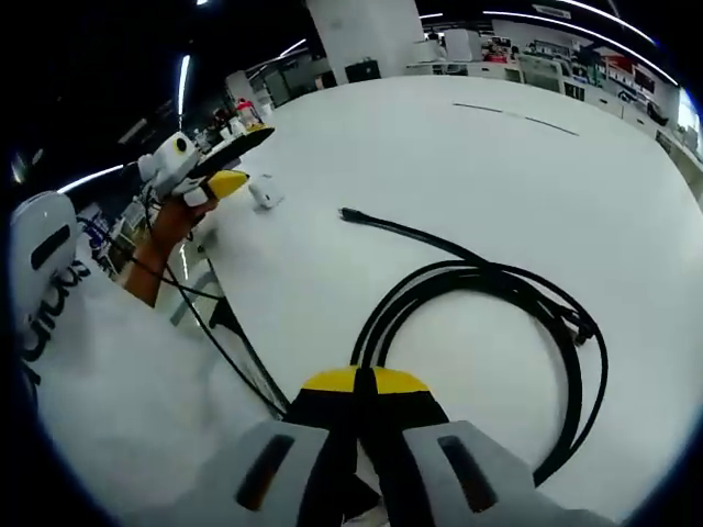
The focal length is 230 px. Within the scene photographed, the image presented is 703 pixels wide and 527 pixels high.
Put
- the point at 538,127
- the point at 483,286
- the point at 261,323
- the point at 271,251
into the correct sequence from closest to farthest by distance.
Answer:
the point at 483,286 → the point at 261,323 → the point at 271,251 → the point at 538,127

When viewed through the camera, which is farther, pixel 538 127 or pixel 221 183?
pixel 538 127

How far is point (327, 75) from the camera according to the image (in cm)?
301.8

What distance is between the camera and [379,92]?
2.220 feet

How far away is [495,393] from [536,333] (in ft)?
0.157

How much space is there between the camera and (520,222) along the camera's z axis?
0.170 metres

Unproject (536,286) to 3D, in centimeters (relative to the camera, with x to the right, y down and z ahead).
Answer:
(12.3, 1.4, 13.2)

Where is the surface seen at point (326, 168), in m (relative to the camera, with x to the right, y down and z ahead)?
(-0.058, -0.150, 0.327)

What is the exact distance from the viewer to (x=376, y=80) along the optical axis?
3.230 ft

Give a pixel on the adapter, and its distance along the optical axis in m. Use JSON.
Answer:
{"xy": [264, 194], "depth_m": 0.276}

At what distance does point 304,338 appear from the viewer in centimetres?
16.1

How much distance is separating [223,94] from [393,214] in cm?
750.7

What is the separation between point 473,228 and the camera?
18.0 cm

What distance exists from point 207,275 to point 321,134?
0.399 m

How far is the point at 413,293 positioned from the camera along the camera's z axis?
6.10 inches

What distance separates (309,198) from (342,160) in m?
0.096

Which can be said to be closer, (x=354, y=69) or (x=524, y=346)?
(x=524, y=346)

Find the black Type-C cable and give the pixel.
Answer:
(483, 281)

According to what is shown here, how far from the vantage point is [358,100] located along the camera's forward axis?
2.158 feet
